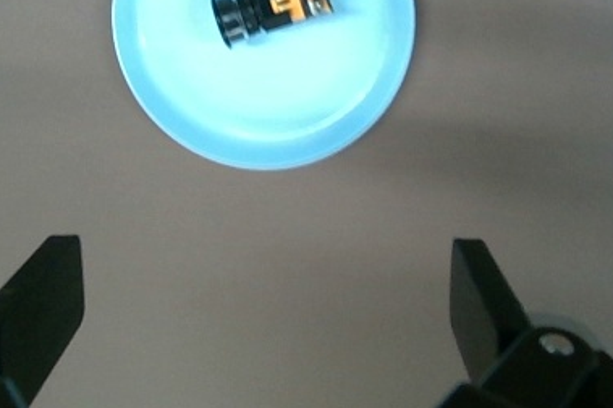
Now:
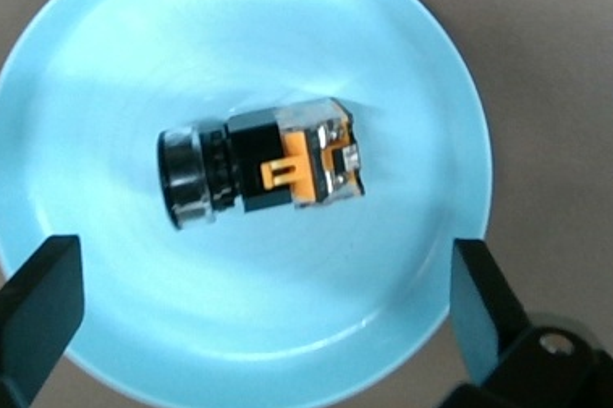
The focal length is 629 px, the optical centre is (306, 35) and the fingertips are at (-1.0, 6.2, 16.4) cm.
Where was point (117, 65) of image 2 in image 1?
out of view
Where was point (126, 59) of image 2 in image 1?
out of view
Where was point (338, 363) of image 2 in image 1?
[335, 130]
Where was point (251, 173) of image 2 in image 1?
[264, 5]
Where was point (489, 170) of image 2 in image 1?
out of view
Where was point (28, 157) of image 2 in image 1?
[138, 27]
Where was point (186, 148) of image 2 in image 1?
[228, 0]
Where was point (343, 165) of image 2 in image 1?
out of view
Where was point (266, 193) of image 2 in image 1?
[275, 16]
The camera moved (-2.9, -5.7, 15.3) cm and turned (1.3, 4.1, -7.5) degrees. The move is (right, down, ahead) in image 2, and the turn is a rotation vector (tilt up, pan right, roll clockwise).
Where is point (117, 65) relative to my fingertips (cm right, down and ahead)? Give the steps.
Match in image 1: out of view, so can't triangulate
Depth by eye ≈ 23.1 cm
Right of the camera = (x - centre x) * depth / focal length = (117 - 306) * 23.1 / 629 = -6.9 cm
Down from the camera = (y - centre y) * depth / focal length = (65 - 35) * 23.1 / 629 = 1.1 cm
From the fingertips = (right, down, depth) - fingertips = (-6.9, 1.1, 23.1) - (-1.0, 6.2, 16.4) = (-5.9, -5.1, 6.7) cm
Between the fingers? no
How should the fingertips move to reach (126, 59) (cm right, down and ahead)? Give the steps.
Match in image 1: out of view, so can't triangulate
Depth by eye ≈ 23.1 cm
Right of the camera = (x - centre x) * depth / focal length = (126 - 306) * 23.1 / 629 = -6.6 cm
Down from the camera = (y - centre y) * depth / focal length = (59 - 35) * 23.1 / 629 = 0.9 cm
From the fingertips = (right, down, depth) - fingertips = (-6.6, 0.9, 23.1) - (-1.0, 6.2, 16.4) = (-5.6, -5.3, 6.7) cm
Between the fingers? no
